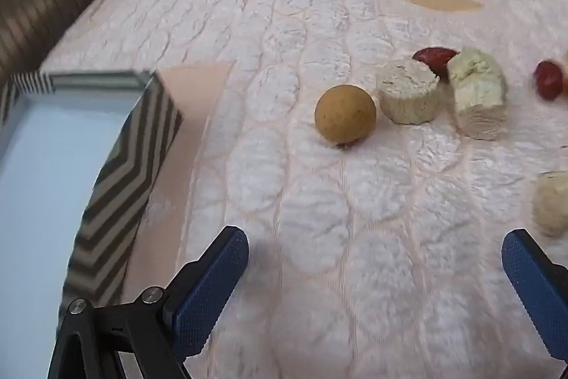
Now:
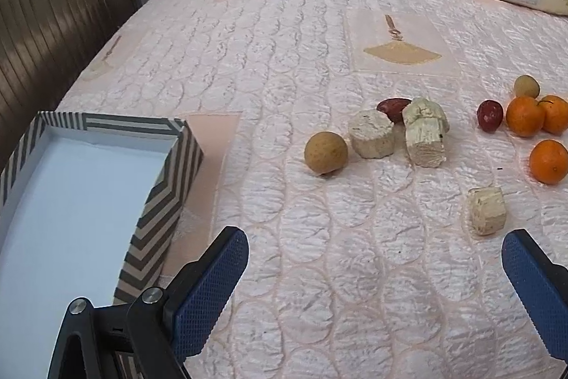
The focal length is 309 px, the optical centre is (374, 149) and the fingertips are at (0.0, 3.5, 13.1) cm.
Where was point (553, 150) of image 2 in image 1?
out of view
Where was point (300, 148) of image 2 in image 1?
[310, 108]
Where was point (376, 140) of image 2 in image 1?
[415, 100]
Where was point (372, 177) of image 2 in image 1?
[408, 151]
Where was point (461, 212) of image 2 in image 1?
[524, 203]
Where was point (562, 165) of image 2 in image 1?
out of view
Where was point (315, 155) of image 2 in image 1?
[331, 118]
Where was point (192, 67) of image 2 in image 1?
[182, 14]
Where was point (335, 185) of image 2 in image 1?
[357, 161]
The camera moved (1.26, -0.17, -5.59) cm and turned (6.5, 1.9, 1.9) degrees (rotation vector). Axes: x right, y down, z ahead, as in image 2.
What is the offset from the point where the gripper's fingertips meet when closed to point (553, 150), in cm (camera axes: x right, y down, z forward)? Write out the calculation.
Match in image 1: out of view, so can't triangulate
Depth ~ 19.3 cm
Right of the camera ~ 12.7 cm
Down from the camera ~ 0.1 cm
From the fingertips = (right, down, depth) - fingertips = (12.7, 0.1, 19.3) - (0.0, 3.5, 13.1) = (12.7, -3.4, 6.2) cm
Would the fingertips close on that exact spot? no
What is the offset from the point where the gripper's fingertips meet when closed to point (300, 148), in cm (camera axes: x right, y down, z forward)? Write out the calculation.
Match in image 1: (310, 108)
Lens distortion: small
Corrected for the turn = (310, 108) rotated by (-6.5, -1.9, -1.9) degrees = (299, 145)
Shift in y = 145 - 148 = -3 px, too small to triangulate
Depth ~ 21.0 cm
Right of the camera = (x - centre x) * depth / focal length = (300 - 374) * 21.0 / 309 = -5.0 cm
Down from the camera = (y - centre y) * depth / focal length = (148 - 149) * 21.0 / 309 = -0.1 cm
From the fingertips = (right, down, depth) - fingertips = (-5.0, -0.1, 21.0) - (0.0, 3.5, 13.1) = (-5.0, -3.6, 7.9) cm
Would the fingertips close on that exact spot? no
